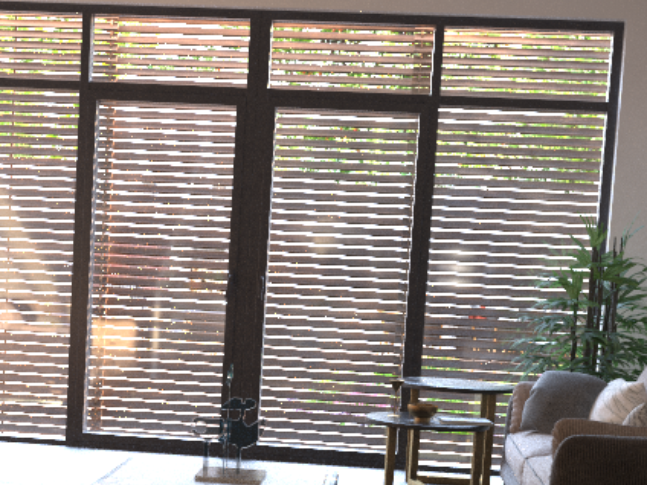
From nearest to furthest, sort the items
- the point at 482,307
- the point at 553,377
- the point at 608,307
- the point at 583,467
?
the point at 583,467, the point at 553,377, the point at 608,307, the point at 482,307

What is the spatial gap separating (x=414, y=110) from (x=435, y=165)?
1.24 ft

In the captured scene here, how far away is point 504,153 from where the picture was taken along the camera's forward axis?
8900 mm

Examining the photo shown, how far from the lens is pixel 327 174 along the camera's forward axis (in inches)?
352

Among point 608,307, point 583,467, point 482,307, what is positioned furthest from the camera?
point 482,307

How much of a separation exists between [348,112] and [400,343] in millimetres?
1541

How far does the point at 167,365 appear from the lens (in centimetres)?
898

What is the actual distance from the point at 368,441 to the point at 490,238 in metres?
1.54

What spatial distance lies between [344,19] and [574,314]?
8.20 ft

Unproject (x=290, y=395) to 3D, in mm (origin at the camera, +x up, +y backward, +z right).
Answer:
(-1015, -8932, -216)

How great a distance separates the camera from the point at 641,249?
867 centimetres

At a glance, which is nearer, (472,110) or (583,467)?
(583,467)

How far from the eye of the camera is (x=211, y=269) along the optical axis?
8.98 metres

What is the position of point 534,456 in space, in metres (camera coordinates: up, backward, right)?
(-1.03, -6.50, 1.02)

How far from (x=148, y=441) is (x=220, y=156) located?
195cm

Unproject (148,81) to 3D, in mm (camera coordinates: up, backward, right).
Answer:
(1050, -9030, -1153)

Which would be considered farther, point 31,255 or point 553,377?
point 31,255

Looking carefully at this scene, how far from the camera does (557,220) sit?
8.87m

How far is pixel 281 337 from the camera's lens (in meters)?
8.94

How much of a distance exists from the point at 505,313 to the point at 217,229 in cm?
196

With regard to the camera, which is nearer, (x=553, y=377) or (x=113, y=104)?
(x=553, y=377)

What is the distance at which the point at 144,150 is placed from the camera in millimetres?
9019

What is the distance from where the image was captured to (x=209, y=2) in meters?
8.84
